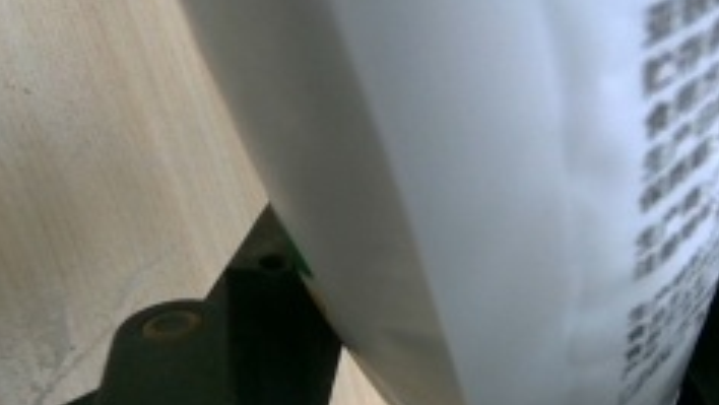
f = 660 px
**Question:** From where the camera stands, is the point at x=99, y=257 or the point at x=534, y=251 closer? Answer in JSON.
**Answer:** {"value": "point at x=534, y=251"}

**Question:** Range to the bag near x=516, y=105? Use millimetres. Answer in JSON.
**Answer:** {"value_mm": 44}

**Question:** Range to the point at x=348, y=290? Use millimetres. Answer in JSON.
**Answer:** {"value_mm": 64}

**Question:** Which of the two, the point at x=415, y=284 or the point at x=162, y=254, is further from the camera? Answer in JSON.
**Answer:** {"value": "point at x=162, y=254"}

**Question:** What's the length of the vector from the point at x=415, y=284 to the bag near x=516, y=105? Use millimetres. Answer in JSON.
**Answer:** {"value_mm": 19}

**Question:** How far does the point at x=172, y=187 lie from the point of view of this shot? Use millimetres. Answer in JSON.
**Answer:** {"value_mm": 170}

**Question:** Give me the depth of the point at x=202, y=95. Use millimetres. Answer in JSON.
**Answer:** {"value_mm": 181}

